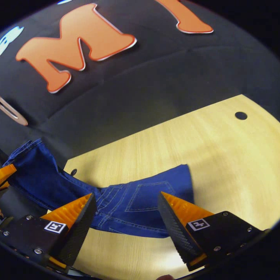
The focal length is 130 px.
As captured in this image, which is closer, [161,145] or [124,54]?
[124,54]

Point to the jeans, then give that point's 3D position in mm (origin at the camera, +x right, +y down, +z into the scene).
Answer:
(141,202), at (10, 188, 293)

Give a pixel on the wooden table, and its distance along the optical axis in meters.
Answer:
[224, 156], 0.296 meters

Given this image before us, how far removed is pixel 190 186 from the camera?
0.28m

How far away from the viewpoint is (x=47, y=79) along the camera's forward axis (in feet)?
1.04

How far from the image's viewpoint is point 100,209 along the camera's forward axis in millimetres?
313

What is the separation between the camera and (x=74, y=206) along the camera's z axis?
0.322ft

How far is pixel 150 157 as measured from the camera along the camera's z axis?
0.44 meters

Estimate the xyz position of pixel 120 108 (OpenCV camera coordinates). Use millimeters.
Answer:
(-75, -140, 471)

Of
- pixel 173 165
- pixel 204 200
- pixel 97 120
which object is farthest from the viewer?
pixel 97 120

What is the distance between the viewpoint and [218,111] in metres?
0.42

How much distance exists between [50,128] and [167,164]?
0.57 metres

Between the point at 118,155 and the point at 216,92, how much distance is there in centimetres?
52.7

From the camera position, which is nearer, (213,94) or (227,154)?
(227,154)

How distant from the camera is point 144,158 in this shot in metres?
0.45

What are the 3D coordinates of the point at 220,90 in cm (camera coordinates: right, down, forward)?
(34.7, -23.4, 40.1)

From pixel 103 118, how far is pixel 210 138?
16.52 inches

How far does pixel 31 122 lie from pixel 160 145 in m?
0.64

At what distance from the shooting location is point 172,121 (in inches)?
20.34
